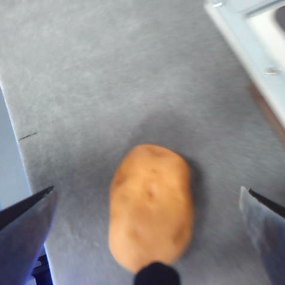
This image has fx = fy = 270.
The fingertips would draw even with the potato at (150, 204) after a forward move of 35 mm.
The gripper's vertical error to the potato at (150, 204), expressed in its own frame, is 31 mm down.
